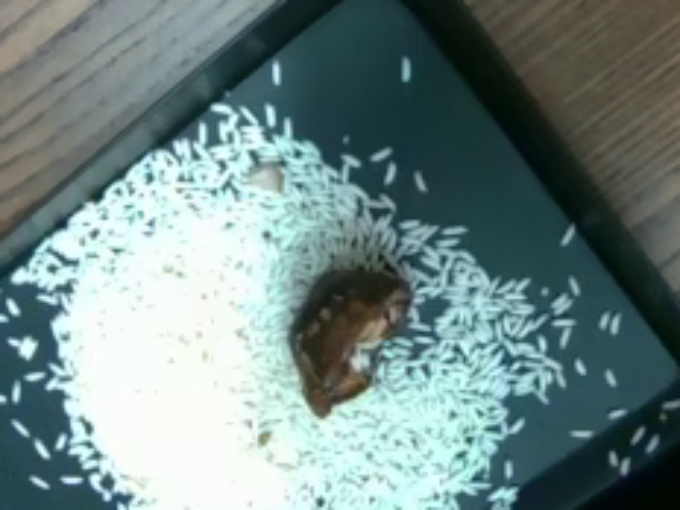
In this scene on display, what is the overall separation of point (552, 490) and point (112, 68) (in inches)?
7.20

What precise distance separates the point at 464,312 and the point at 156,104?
0.105m

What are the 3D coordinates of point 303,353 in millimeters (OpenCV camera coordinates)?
(-10, 27, 262)

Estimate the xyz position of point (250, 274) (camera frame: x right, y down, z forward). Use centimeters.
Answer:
(-2.5, 0.5, 27.3)

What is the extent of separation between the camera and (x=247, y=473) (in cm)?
29.5

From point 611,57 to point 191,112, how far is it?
0.379 feet

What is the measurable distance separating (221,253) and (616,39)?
0.125 meters

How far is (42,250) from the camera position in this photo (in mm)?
276

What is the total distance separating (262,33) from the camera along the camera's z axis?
0.256 meters

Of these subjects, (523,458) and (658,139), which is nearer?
(658,139)

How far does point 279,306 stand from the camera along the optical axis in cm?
27.6

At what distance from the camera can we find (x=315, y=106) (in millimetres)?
260

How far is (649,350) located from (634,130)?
67 millimetres

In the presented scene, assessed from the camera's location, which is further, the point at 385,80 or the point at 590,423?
the point at 590,423

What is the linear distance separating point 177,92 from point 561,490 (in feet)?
0.552

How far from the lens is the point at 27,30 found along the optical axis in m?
0.260

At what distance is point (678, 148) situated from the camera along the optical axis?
26.5cm

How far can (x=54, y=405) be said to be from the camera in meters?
0.291

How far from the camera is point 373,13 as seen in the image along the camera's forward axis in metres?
0.253

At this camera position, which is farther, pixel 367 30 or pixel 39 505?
pixel 39 505

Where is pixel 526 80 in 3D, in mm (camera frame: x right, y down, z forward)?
(51, -48, 261)
